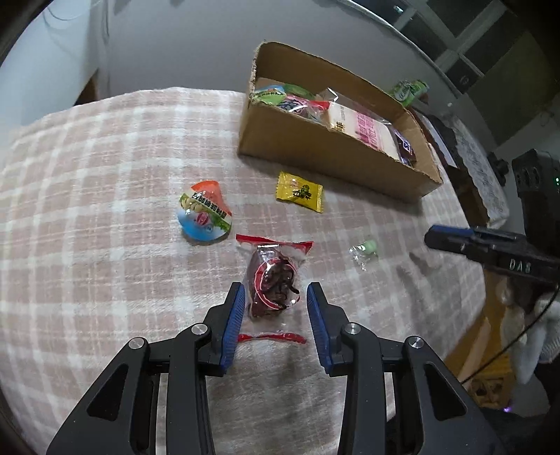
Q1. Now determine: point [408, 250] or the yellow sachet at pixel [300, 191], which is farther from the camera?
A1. Point [408, 250], it's more distant.

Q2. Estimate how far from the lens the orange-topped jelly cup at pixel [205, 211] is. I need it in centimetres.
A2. Maybe 14.3 centimetres.

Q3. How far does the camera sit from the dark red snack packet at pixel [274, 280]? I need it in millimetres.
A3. Roughly 129 millimetres from the viewpoint.

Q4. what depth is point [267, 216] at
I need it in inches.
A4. Point [267, 216] sits about 7.0 inches away.

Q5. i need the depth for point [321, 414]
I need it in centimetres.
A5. Point [321, 414] sits about 12.8 centimetres away.

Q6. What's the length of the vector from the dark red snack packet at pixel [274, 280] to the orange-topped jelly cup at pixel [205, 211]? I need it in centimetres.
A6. Approximately 6.6 centimetres.

